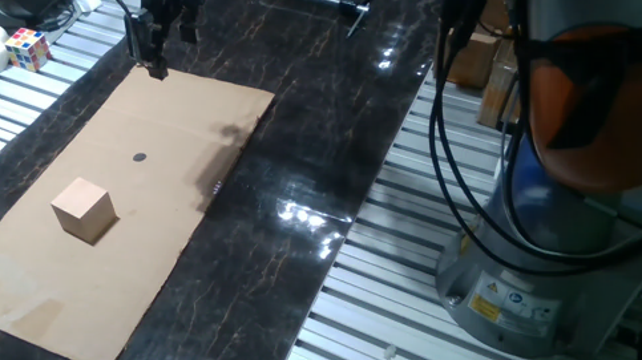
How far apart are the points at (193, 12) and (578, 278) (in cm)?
56.4
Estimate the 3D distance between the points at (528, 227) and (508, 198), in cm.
4.0
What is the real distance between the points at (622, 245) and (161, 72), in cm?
57.0
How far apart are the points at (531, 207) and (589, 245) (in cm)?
6.7
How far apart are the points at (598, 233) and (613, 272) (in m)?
0.06
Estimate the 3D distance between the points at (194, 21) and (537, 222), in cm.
49.7
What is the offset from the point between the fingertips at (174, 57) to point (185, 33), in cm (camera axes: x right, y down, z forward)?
1.2, -3.8, 2.0
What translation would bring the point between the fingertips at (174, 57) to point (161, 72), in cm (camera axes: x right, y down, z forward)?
-1.2, 2.7, -3.9
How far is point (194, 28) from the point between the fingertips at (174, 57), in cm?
4.9
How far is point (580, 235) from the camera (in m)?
0.64
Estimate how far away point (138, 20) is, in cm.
71.9
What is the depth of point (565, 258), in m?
0.64
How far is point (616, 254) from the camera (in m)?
0.64
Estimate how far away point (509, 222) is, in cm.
67.1
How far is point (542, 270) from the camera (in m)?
0.66
